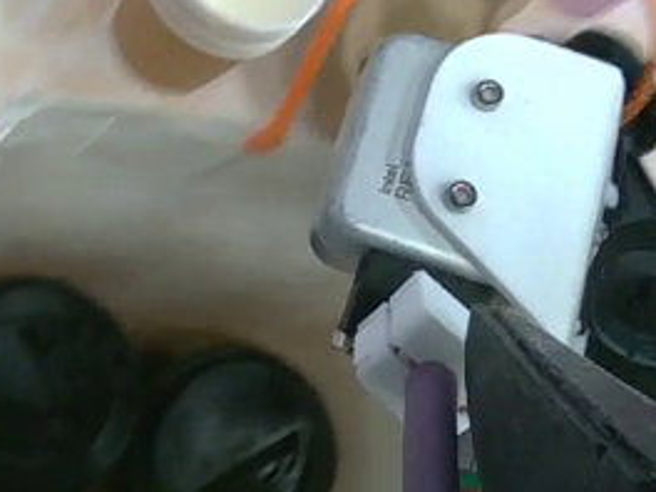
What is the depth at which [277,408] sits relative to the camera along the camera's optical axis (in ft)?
1.489

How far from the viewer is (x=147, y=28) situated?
0.532 meters

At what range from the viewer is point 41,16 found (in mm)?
571

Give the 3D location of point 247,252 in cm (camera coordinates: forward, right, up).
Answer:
(40.9, -3.2, -0.2)

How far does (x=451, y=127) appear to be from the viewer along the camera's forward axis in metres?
0.189

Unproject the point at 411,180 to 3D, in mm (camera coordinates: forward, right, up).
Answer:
(187, 14, 11)

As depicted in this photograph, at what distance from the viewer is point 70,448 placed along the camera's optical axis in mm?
401

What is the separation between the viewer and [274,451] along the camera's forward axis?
451 millimetres

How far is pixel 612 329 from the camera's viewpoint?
0.235 metres

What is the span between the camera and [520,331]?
0.137 meters

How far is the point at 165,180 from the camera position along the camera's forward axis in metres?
0.338

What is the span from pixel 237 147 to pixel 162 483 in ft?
0.591

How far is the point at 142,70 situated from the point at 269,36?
0.318ft

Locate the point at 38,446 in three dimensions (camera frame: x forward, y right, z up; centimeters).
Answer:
(39.6, -10.9, -7.5)

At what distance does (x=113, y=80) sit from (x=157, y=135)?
0.296 m

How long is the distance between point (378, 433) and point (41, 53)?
0.898 ft

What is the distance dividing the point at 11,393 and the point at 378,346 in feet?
0.823

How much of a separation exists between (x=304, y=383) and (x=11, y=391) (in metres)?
0.128
